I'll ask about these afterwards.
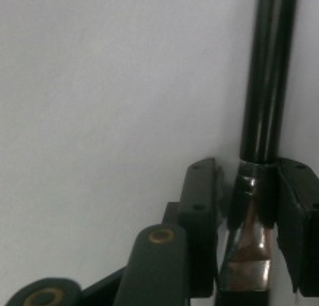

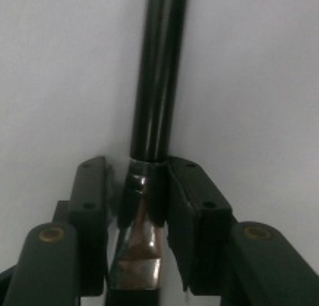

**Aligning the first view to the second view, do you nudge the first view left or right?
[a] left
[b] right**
[a] left

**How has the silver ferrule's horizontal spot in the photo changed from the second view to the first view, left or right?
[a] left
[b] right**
[b] right

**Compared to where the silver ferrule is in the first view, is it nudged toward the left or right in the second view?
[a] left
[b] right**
[a] left

